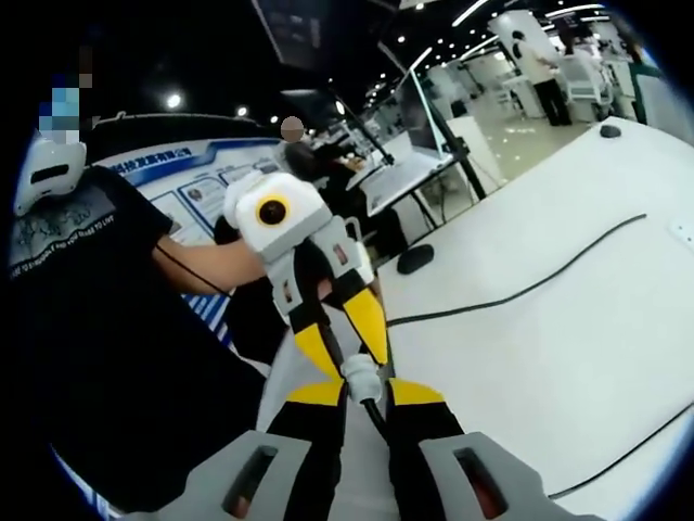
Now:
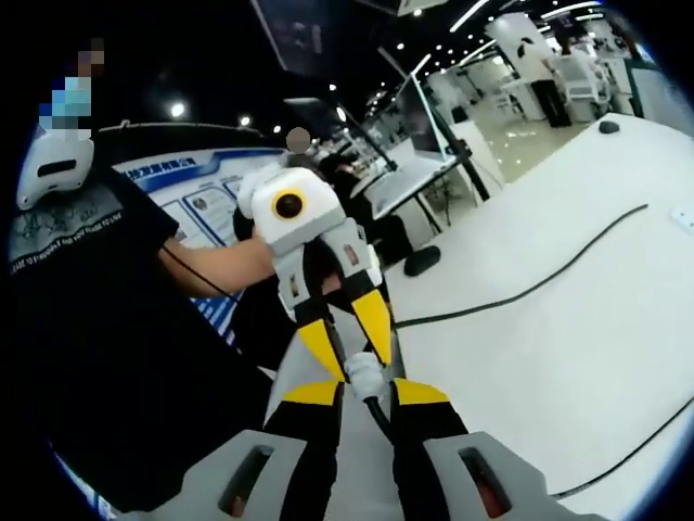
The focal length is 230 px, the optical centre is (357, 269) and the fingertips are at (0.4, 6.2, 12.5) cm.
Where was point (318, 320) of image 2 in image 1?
[312, 325]
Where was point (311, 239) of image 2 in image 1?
[300, 241]
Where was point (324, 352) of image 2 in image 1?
[320, 355]
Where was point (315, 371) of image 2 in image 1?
[308, 369]
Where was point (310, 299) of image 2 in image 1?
[304, 303]
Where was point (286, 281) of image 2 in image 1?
[280, 287]
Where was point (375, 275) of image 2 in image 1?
[366, 273]
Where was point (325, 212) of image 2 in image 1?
[311, 214]
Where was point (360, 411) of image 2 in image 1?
[357, 411]
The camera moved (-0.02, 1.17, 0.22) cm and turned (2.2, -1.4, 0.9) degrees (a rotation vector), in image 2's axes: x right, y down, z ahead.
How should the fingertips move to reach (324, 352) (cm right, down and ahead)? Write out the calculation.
Match in image 1: (320, 355)
Lens distortion: too large to triangulate
Depth by eye ≈ 14.1 cm
Right of the camera ≈ -2.1 cm
Down from the camera ≈ 5.4 cm
Offset = (right, down, depth) − fingertips = (-2.1, 5.4, 14.1) − (0.4, 6.2, 12.5) = (-2.5, -0.8, 1.6) cm
Would closing now pinch that exact spot? no
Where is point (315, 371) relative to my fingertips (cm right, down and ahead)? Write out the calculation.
Match in image 1: (308, 369)
Lens distortion: small
Without the rotation = (308, 369) rotated by (-2.2, 1.4, -0.9) degrees = (315, 380)
Shift in y = 380 − 371 = 9 px, too small to triangulate
Depth by eye ≈ 31.3 cm
Right of the camera ≈ -6.3 cm
Down from the camera ≈ 15.2 cm
Offset = (right, down, depth) − fingertips = (-6.3, 15.2, 31.3) − (0.4, 6.2, 12.5) = (-6.7, 9.0, 18.8) cm
Would closing now pinch that exact spot? no
